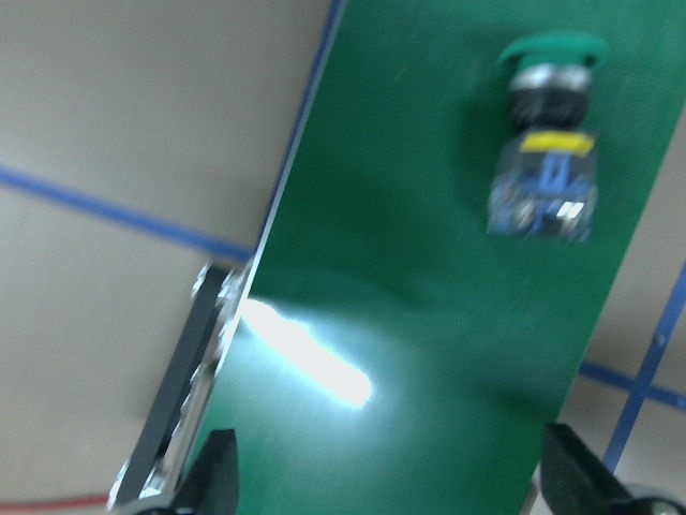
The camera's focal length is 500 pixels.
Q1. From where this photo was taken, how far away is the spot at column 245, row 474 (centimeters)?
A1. 22.1 cm

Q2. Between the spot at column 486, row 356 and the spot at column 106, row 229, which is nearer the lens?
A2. the spot at column 486, row 356

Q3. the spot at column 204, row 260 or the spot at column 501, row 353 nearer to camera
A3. the spot at column 501, row 353

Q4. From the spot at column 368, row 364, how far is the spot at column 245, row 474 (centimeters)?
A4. 7.4 cm

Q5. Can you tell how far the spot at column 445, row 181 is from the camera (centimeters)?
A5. 20.8 cm

